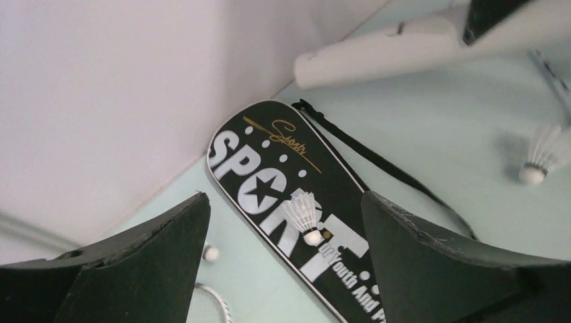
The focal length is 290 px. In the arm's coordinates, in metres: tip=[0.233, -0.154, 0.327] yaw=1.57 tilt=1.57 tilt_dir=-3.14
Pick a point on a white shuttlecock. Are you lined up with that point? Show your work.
White shuttlecock: pixel (298, 208)
Where the gripper would land if it went straight down: (374, 315)
Gap right in the picture: about -0.094 m
Gap up in the picture: about 0.173 m
Picture right, in the arm's axes = (cos(yaw), sin(yaw)) = (cos(1.57), sin(1.57)) = (0.001, 1.000)
Picture up, in the arm's axes = (-sin(yaw), cos(yaw)) = (-1.000, 0.001)
Move = gap right * picture right + gap up * picture up = -0.094 * (0.001, 1.000) + 0.173 * (-1.000, 0.001) = (-0.173, -0.094) m
New position = tip + move = (0.233, -0.154) + (-0.173, -0.094) = (0.060, -0.248) m
Distance to move = sqrt((-0.173)^2 + (-0.094)^2) = 0.197 m
Lined up (within 0.02 m)? 0.197 >= 0.02, so no
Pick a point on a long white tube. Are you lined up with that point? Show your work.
Long white tube: pixel (419, 45)
Where the gripper would land if it went straight down: (374, 315)
Gap right in the picture: about 0.133 m
Gap up in the picture: about 0.251 m
Picture right, in the arm's axes = (cos(yaw), sin(yaw)) = (cos(1.57), sin(1.57)) = (0.001, 1.000)
Picture up, in the arm's axes = (-sin(yaw), cos(yaw)) = (-1.000, 0.001)
Move = gap right * picture right + gap up * picture up = 0.133 * (0.001, 1.000) + 0.251 * (-1.000, 0.001) = (-0.251, 0.133) m
New position = tip + move = (0.233, -0.154) + (-0.251, 0.133) = (-0.018, -0.021) m
Distance to move = sqrt((-0.251)^2 + 0.133^2) = 0.284 m
Lined up (within 0.02 m)? 0.284 >= 0.02, so no
